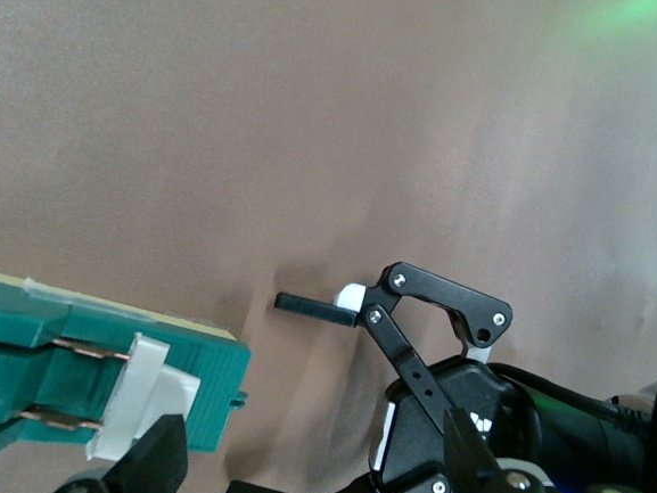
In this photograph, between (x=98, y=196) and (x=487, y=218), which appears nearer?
(x=98, y=196)

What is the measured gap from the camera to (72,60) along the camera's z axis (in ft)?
0.522

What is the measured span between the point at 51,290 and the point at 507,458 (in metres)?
0.186

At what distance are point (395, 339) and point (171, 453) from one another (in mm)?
97

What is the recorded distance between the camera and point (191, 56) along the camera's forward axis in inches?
7.07

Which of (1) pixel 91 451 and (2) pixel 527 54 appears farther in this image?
(2) pixel 527 54

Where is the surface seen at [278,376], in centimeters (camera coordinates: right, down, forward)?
(-2.5, 6.4, 21.7)

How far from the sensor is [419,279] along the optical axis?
192mm

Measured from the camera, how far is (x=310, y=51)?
0.207 meters

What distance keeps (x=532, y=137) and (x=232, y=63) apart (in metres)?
0.214

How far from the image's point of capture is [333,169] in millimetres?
220

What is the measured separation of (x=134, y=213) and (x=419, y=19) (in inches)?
7.03

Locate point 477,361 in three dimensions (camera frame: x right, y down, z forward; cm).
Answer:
(6.6, 5.1, 19.1)

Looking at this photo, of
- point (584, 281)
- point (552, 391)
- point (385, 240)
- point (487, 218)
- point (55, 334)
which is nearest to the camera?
point (55, 334)

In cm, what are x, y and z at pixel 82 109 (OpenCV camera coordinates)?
(-8.9, -4.9, 16.2)

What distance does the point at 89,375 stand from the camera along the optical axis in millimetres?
137

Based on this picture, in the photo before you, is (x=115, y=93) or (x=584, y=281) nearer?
(x=115, y=93)

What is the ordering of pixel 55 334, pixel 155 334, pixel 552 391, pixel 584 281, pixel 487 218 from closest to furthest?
pixel 55 334
pixel 155 334
pixel 552 391
pixel 487 218
pixel 584 281

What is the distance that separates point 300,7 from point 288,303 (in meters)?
0.134

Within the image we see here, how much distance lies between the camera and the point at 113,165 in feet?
0.555

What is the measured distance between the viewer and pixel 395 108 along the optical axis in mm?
236

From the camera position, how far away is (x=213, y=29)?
18.3 cm

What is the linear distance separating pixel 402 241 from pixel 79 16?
0.176m
